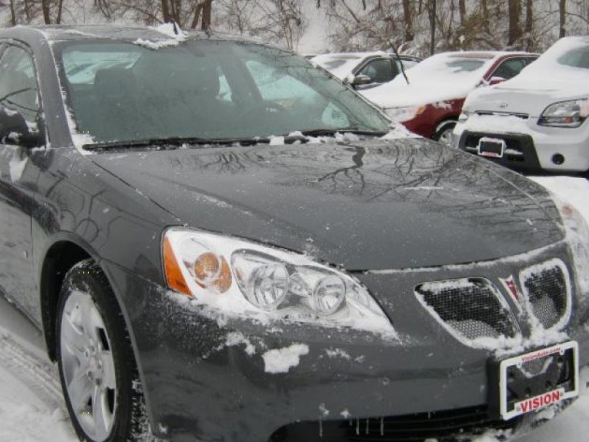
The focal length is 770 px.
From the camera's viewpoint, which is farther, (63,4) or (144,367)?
(63,4)

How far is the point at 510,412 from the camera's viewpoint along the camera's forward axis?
86.2 inches

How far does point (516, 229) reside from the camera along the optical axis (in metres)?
2.47

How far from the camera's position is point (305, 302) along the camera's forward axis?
6.99 feet

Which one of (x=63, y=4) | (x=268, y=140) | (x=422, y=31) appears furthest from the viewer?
(x=63, y=4)

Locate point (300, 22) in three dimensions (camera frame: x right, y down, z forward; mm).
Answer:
(278, -9235, 35863)

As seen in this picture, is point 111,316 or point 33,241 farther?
point 33,241

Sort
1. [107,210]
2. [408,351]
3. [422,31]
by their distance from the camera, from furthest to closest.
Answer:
[422,31] → [107,210] → [408,351]

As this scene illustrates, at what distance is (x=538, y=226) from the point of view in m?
2.57

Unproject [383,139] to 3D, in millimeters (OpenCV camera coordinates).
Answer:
(398, -361, 3457)

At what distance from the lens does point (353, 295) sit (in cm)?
214

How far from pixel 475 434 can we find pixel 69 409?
1.42 meters

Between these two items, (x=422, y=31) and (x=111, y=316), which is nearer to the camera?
(x=111, y=316)

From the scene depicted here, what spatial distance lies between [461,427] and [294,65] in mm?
2333

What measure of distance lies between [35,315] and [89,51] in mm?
1204

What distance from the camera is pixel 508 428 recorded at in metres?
2.31

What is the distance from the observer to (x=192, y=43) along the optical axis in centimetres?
374

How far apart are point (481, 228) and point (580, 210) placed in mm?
4194

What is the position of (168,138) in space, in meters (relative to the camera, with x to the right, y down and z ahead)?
(-0.50, -0.33, 3.05)

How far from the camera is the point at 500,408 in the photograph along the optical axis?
2.17m

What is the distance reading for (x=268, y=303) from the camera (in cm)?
212

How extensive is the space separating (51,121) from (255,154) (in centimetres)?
82

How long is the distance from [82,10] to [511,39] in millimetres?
26826
